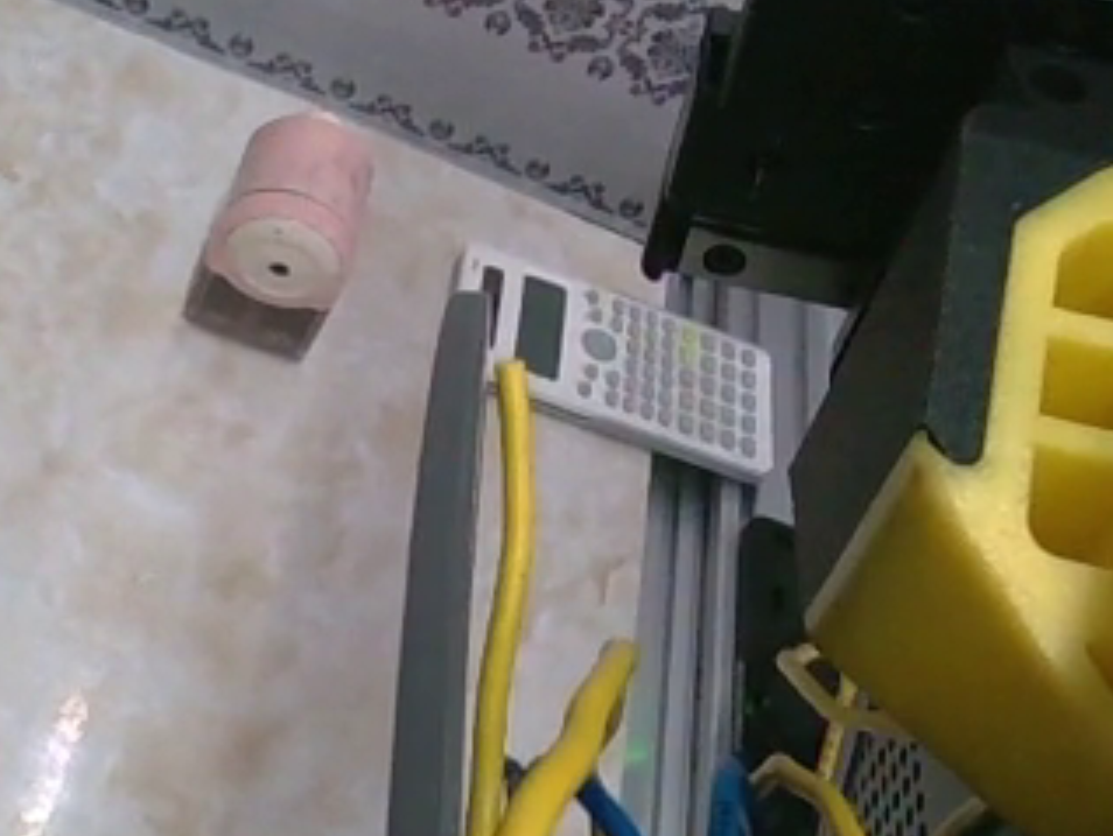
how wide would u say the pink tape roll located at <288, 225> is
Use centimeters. around 5.4 centimeters
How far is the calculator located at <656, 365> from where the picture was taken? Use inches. around 26.1 inches
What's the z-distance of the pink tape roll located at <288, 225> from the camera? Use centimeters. around 53.4 centimeters
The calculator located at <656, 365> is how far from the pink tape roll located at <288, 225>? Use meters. around 0.216 meters
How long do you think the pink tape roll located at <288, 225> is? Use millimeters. around 80 millimeters
